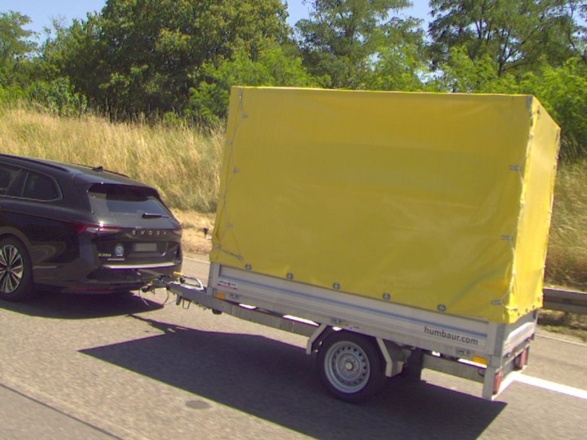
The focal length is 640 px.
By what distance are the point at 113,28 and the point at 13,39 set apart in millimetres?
11350

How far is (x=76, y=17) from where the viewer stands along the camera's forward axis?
29.5m

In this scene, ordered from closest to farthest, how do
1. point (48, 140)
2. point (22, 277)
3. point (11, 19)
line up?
point (22, 277) < point (48, 140) < point (11, 19)

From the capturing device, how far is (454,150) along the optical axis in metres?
4.44

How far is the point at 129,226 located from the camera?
18.6 ft

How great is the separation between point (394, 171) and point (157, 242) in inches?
89.3

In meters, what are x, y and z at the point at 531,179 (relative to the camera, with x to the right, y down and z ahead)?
(1.52, -0.26, 4.23)

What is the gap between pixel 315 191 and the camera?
4859 mm

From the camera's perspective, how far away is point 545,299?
13.7 ft

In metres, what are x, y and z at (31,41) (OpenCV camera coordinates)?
(-16.81, -11.02, 39.15)

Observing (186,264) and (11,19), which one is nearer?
(186,264)

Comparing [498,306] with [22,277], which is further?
[22,277]

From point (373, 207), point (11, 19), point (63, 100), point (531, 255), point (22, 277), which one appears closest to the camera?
point (531, 255)

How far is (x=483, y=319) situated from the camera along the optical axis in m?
4.30

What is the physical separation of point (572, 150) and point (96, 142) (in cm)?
1689

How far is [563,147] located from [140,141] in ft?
50.9

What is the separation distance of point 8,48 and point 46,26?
4872 millimetres

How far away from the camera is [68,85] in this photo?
92.5 feet

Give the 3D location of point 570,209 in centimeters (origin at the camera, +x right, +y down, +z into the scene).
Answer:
(171, -7, 413)

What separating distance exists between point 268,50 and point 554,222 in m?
19.9

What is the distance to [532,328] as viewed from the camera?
4.17 metres

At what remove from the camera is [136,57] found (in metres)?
26.7

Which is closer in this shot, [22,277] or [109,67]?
[22,277]
